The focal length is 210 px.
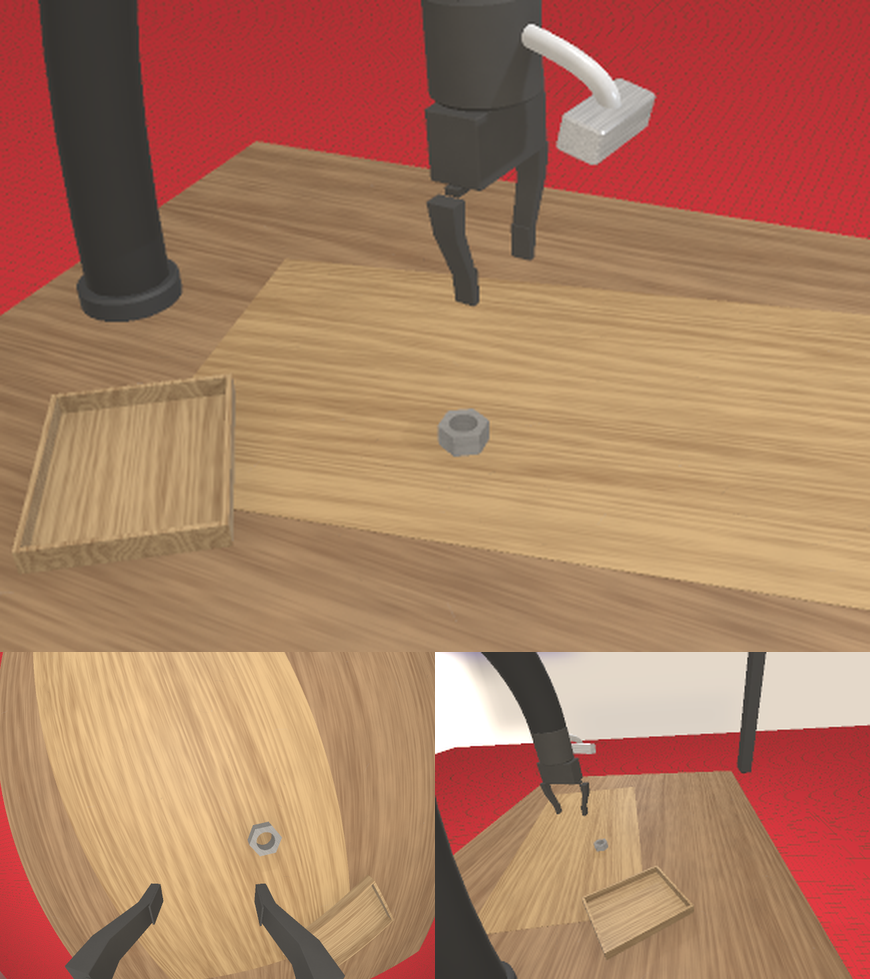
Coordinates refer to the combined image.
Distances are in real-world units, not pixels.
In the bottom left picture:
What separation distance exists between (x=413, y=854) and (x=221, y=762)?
1.159 ft

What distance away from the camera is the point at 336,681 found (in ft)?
0.648

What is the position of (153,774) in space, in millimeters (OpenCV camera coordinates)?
(-72, -46, 227)

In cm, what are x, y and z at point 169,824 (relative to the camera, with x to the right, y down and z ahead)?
(-5.4, 1.0, 24.0)

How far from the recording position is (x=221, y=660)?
197 millimetres

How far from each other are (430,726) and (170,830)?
43.7cm

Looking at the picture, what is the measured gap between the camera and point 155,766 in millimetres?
226

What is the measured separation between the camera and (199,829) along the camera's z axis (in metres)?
0.241

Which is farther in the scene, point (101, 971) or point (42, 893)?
point (42, 893)

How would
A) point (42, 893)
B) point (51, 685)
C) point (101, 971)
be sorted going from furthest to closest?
point (42, 893)
point (51, 685)
point (101, 971)

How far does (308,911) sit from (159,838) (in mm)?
231

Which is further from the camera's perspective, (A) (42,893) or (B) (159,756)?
(A) (42,893)

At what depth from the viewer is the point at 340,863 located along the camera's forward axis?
0.249 metres

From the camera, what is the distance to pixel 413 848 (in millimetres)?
245

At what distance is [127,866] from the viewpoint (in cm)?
25.3

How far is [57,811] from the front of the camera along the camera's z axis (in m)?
0.239

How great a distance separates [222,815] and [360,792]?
0.592 feet
